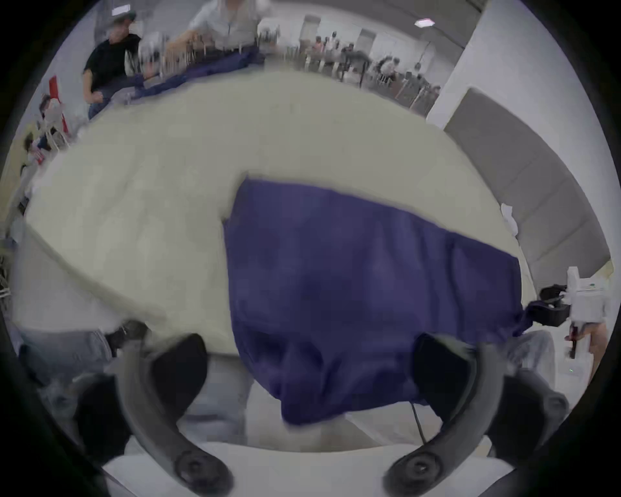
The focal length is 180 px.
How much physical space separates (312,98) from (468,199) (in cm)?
52.0

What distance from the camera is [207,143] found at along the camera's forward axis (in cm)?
24.1

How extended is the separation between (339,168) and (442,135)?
2.772 ft

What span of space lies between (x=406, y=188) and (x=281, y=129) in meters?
0.252

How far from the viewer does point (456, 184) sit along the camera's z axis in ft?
1.233

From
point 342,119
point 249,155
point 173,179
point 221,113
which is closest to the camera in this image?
point 173,179

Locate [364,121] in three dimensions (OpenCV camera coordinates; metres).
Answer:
(0.145, -0.344, 0.405)

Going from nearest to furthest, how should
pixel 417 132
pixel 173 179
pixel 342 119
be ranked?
pixel 173 179
pixel 342 119
pixel 417 132

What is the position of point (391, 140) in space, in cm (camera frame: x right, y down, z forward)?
(20.1, -27.1, 38.1)

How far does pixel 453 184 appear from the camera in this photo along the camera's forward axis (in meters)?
0.369

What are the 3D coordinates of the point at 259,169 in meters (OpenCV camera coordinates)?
(-0.070, -0.110, 0.233)

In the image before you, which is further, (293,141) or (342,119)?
(342,119)

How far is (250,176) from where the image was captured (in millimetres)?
223

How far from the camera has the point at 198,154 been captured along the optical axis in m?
0.227

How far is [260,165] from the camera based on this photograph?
236mm

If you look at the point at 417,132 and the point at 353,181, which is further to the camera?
the point at 417,132

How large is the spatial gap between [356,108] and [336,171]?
380 millimetres

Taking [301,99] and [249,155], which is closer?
[249,155]

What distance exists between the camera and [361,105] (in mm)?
489

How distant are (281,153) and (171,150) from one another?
19.4 cm

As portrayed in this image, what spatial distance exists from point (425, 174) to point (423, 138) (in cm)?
30.7

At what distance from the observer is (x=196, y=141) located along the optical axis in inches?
9.47

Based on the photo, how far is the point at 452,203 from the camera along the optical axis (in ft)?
1.046
